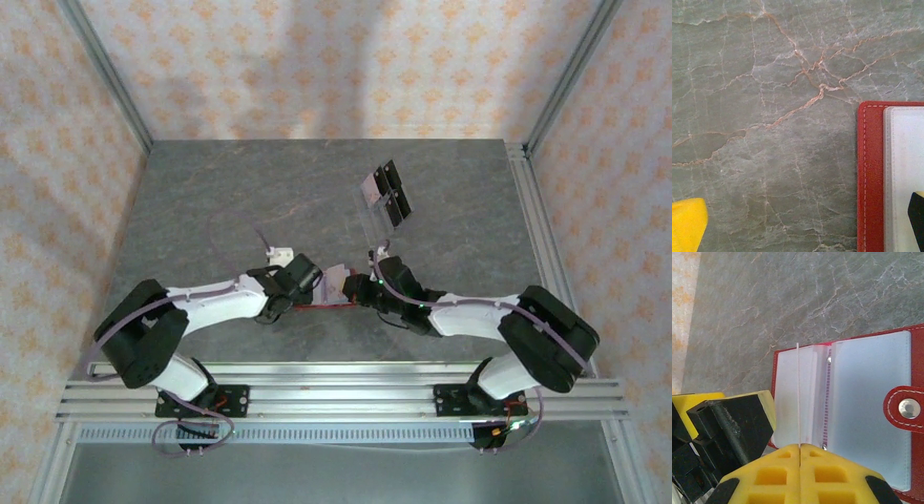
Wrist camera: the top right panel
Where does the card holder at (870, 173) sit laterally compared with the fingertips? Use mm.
35 millimeters right.

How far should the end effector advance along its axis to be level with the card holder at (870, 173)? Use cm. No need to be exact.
Approx. 2 centimeters.

